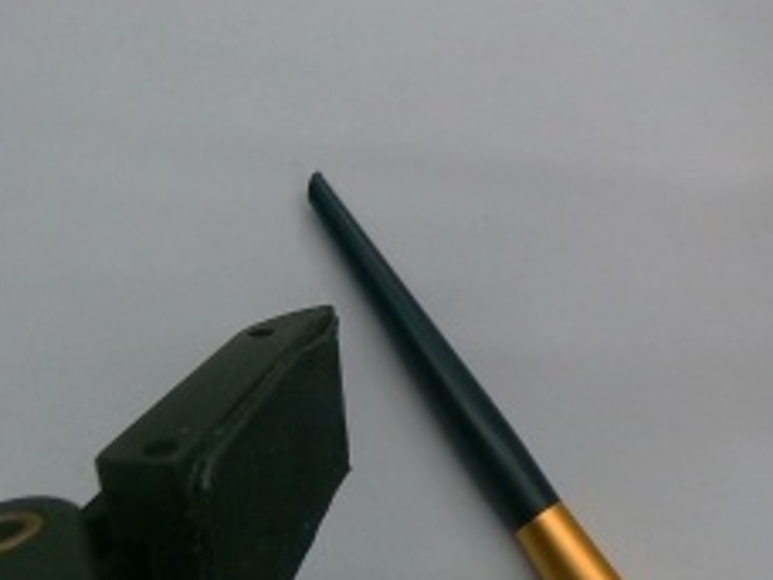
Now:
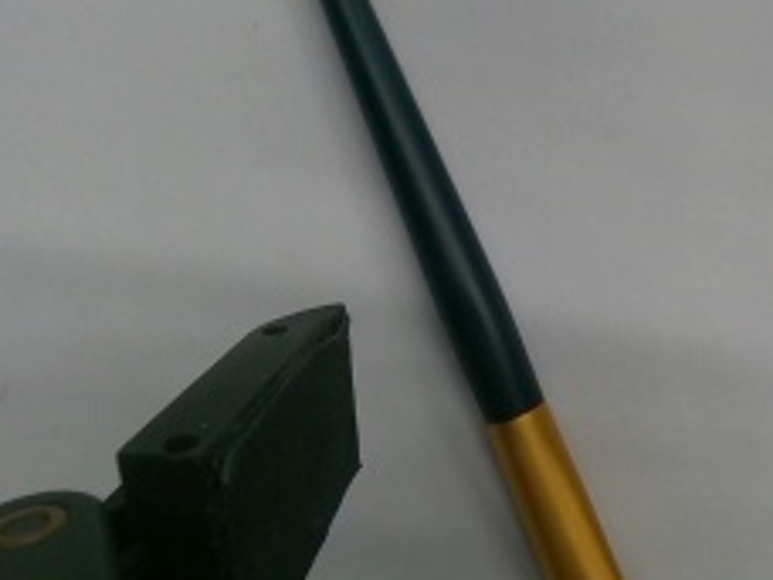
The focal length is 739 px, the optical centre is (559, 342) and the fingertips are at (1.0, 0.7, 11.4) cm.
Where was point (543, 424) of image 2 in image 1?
[566, 519]
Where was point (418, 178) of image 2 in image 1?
[415, 335]
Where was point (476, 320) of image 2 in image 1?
[482, 440]
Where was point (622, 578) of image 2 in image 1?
out of view
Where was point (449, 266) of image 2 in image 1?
[450, 396]
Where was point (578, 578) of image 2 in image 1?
out of view
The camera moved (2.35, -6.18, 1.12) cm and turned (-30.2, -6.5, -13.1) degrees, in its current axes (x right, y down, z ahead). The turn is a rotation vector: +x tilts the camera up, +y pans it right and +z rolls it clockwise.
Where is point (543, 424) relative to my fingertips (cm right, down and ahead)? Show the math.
Same point in image 1: (566, 519)
Lens distortion: small
With the camera's turn undone = (566, 519) rotated by (30.2, 6.5, 13.1) degrees = (657, 130)
Parallax in y = 130 − 424 = -294 px
Pixels from centre = 130 − 342 = -212 px
Depth = (focal length × move down − pixels from centre × move ahead) / parallax = (739 × (-6.18) − (-212) × 1.12) / (-294) = (-4567.02 − (-237.44)) / (-294) = -4329.58 / (-294) = 14.7 cm
Right of the camera = (x − centre x) × depth / focal length = (543 − 559) × 14.7 / 739 = -0.3 cm
Down from the camera = (y − centre y) × depth / focal length = (424 − 342) × 14.7 / 739 = 1.6 cm
From the fingertips = (right, down, depth) − fingertips = (-0.3, 1.6, 14.7) − (1.0, 0.7, 11.4) = (-1.3, 0.9, 3.3) cm
Between the fingers? no
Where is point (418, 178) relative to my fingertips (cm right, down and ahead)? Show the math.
Same point in image 1: (415, 335)
Lens distortion: small
With the camera's turn undone = (415, 335) rotated by (30.2, 6.5, 13.1) degrees = (541, -121)
Parallax in y = -121 − 178 = -299 px
Pixels from centre = -121 − 342 = -463 px
Depth = (focal length × move down − pixels from centre × move ahead) / parallax = (739 × (-6.18) − (-463) × 1.12) / (-299) = (-4567.02 − (-518.56)) / (-299) = -4048.46 / (-299) = 13.5 cm
Right of the camera = (x − centre x) × depth / focal length = (418 − 559) × 13.5 / 739 = -2.6 cm
Down from the camera = (y − centre y) × depth / focal length = (178 − 342) × 13.5 / 739 = -3.0 cm
From the fingertips = (right, down, depth) − fingertips = (-2.6, -3.0, 13.5) − (1.0, 0.7, 11.4) = (-3.6, -3.7, 2.1) cm
Between the fingers? no
